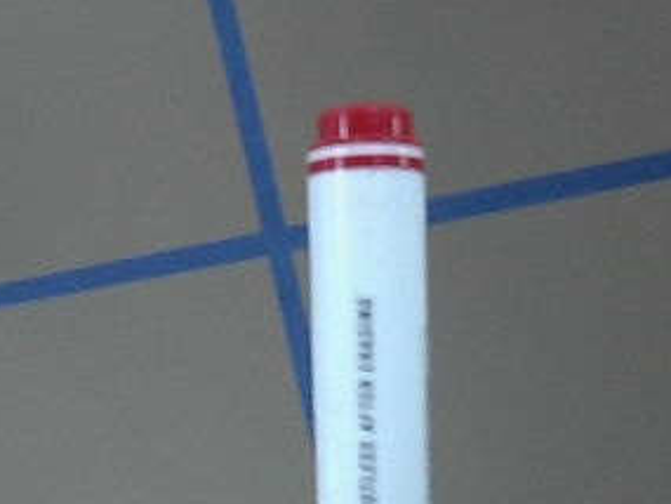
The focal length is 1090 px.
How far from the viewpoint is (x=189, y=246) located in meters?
0.44

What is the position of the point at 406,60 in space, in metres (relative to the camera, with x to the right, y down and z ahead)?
(0.026, -0.070, 0.408)

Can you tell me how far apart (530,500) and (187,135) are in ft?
0.65

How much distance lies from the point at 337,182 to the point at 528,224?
0.28 metres

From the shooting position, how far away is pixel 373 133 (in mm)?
133

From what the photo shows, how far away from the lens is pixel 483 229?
1.353 feet

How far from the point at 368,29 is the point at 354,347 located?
0.29 meters

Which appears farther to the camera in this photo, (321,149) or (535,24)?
(535,24)

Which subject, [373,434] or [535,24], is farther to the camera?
[535,24]

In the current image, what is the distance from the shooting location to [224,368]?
44.4 cm

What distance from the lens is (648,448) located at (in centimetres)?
41.3

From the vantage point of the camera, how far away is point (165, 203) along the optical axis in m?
0.44

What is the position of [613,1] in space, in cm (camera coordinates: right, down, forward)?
(9.6, -8.6, 38.9)

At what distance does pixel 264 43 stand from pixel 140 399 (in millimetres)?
155

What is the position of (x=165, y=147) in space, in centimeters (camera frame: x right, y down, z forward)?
(-6.7, -4.1, 43.3)

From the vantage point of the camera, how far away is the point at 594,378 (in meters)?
0.41

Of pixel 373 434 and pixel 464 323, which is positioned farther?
pixel 464 323

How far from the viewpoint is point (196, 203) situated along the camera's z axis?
0.43m

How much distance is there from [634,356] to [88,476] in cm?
23.4

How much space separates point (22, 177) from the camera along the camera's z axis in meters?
0.45

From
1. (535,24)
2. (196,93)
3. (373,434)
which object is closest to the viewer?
(373,434)

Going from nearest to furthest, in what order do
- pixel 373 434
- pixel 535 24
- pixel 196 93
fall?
pixel 373 434
pixel 535 24
pixel 196 93
